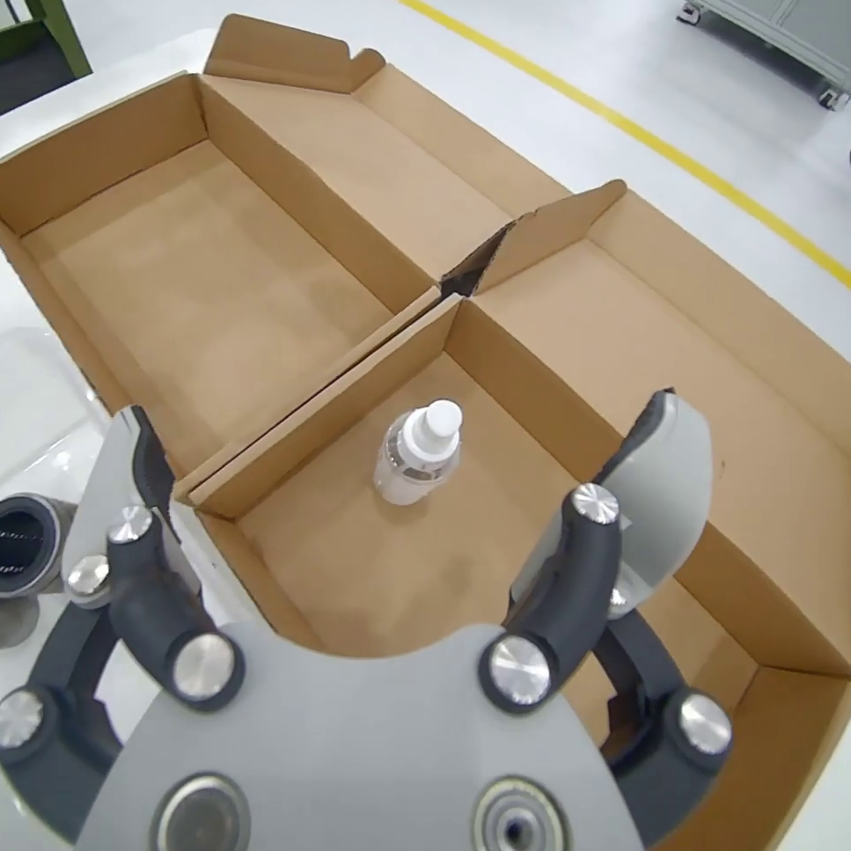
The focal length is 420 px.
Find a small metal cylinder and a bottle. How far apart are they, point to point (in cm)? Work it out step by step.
Small metal cylinder: at (13, 549), depth ≈ 22.3 cm
Bottle: at (420, 449), depth ≈ 19.2 cm
Difference in the image plane ≈ 23.1 cm
Depth difference = 22.3 − 19.2 = 3.1 cm
Straight-line distance = √(difference in the image plane² + depth difference²) = √(23.1² + 3.1²) = 23.3 cm
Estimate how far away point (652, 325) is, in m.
0.342
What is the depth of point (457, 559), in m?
0.280
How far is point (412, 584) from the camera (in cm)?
27.2
